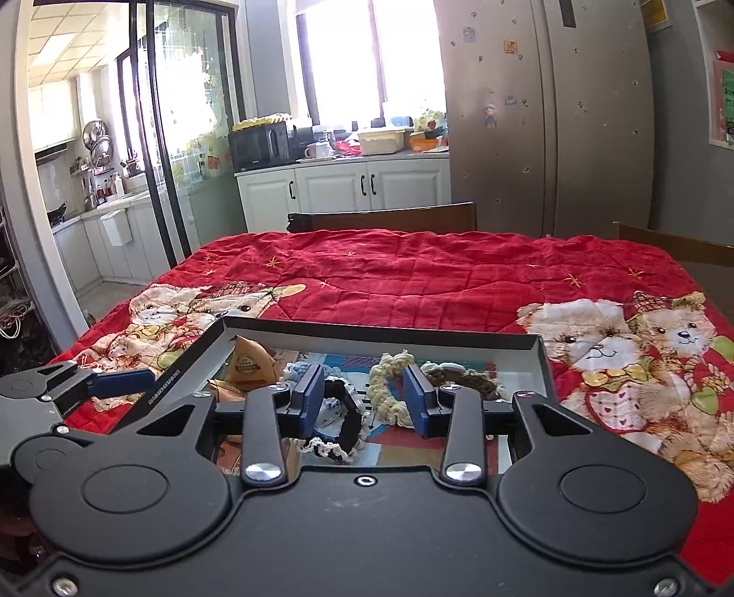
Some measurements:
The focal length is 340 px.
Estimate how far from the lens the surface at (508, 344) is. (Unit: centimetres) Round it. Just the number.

27

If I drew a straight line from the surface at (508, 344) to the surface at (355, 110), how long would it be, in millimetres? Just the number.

2220

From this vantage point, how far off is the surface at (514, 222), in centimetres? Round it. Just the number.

131

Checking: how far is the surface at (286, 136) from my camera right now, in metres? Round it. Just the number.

1.85

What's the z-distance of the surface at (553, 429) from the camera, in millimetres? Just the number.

73

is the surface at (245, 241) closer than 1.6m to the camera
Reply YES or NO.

YES

